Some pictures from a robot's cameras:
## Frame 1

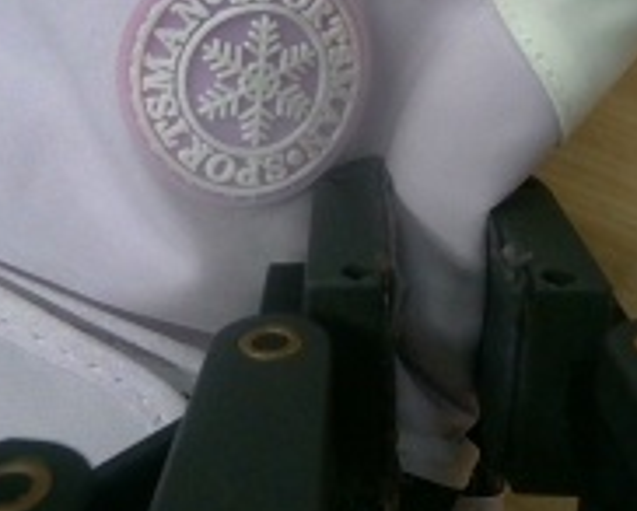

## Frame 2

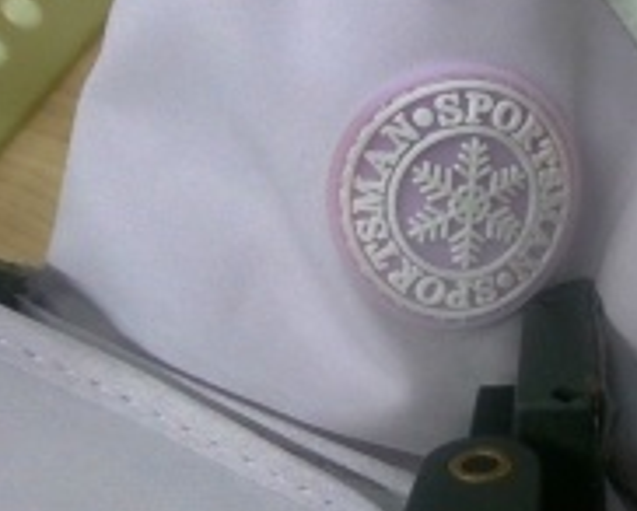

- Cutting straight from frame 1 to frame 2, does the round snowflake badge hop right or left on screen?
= right
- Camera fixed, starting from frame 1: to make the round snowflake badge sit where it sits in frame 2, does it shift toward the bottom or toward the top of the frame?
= toward the bottom
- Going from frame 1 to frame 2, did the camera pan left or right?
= left
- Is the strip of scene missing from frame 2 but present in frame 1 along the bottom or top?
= bottom
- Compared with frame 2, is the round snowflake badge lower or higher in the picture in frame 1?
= higher
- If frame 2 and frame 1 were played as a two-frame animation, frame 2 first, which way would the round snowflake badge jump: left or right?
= left
